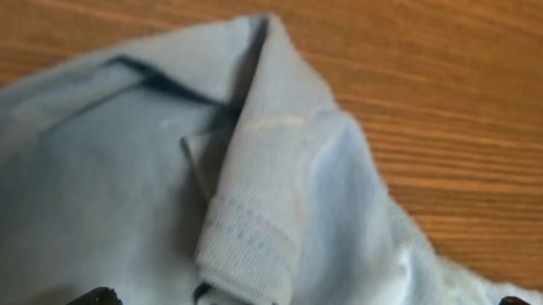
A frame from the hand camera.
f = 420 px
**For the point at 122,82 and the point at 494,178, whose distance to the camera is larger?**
the point at 494,178

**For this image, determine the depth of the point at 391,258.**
roughly 14.0cm

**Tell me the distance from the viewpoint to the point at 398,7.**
roughly 17.5cm

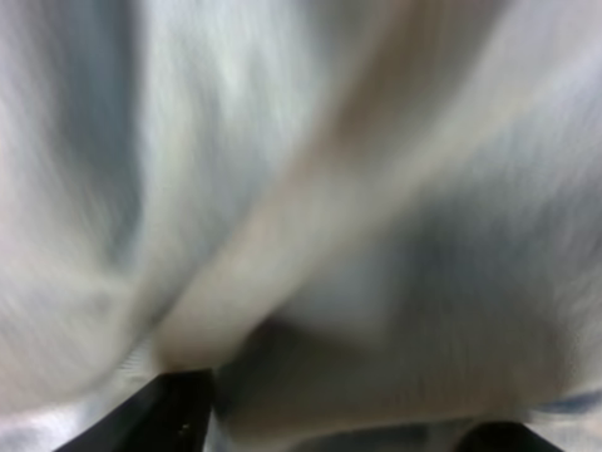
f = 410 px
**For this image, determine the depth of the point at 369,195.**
roughly 7.8cm

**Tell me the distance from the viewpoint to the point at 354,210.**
roughly 7.9cm

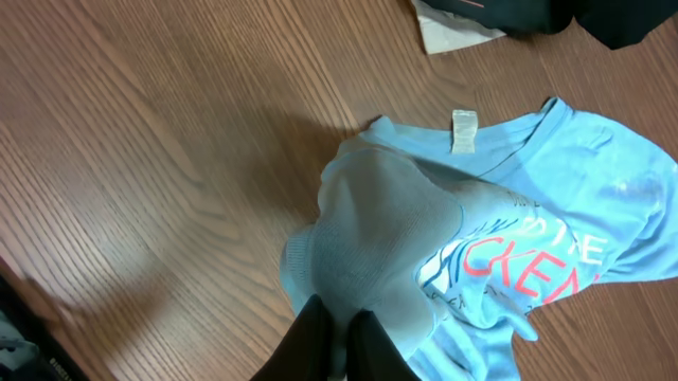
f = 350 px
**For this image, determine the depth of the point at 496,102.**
roughly 37.1cm

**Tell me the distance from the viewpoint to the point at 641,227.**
roughly 38.5cm

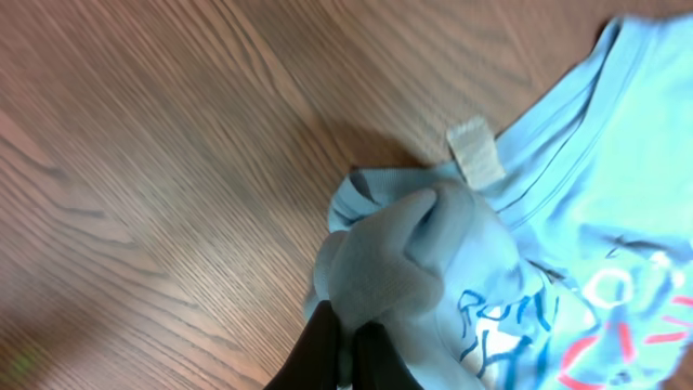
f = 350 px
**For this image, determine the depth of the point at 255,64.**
roughly 21.9cm

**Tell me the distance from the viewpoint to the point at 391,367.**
roughly 6.1cm

